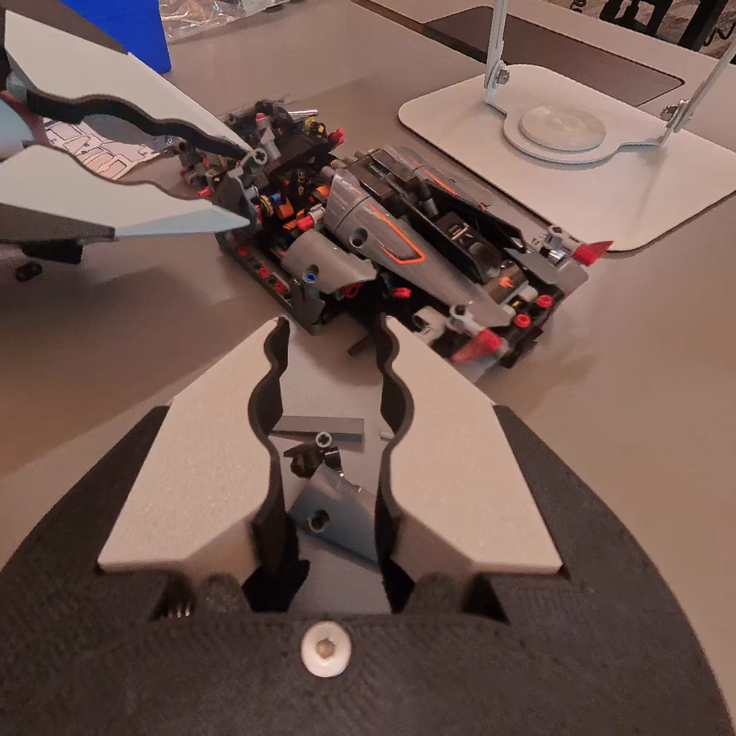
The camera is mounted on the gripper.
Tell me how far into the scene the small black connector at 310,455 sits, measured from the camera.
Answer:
18.1 centimetres.
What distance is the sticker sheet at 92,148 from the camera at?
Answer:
31.9 centimetres.
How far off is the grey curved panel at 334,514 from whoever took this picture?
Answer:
16.5 centimetres.
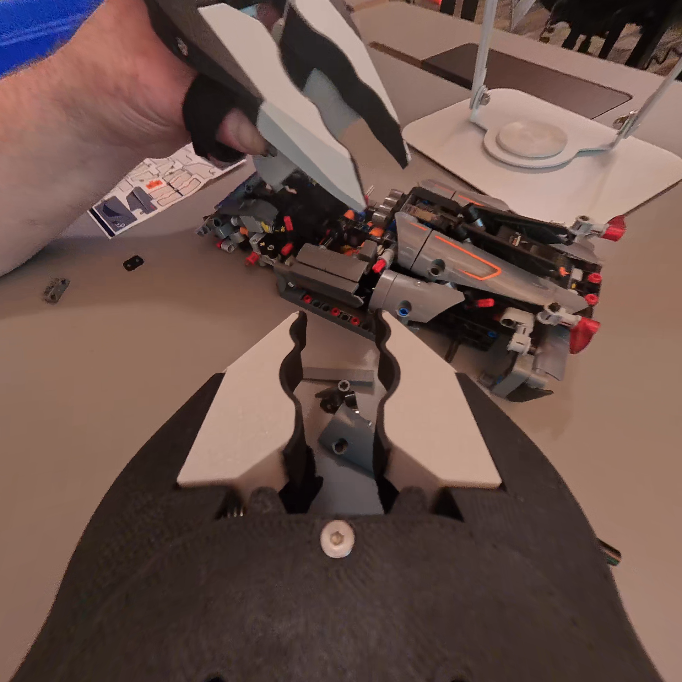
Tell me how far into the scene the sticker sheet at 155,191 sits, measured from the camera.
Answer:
30.5 centimetres.
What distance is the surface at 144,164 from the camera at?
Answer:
33.1 centimetres.
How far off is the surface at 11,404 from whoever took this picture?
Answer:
19.3 centimetres.
